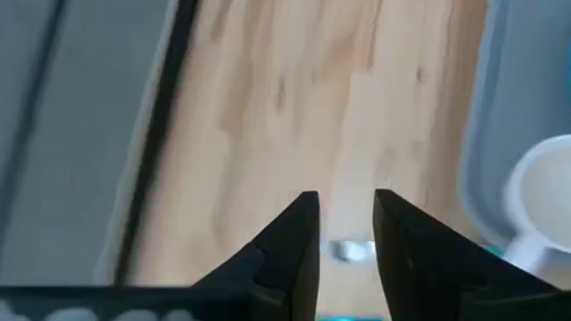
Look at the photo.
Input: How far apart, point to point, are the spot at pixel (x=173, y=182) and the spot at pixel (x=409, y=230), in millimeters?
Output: Estimated: 469 millimeters.
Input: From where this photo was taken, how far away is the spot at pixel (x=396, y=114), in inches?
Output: Its depth is about 17.1 inches.
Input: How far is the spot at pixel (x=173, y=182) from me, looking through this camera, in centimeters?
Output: The depth is 52.1 centimeters.
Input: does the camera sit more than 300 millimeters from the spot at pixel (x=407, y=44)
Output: Yes.
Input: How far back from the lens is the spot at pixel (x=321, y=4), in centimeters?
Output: The depth is 48.5 centimeters.
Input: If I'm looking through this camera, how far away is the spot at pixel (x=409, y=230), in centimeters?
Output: It's roughly 8.0 centimeters from the lens.
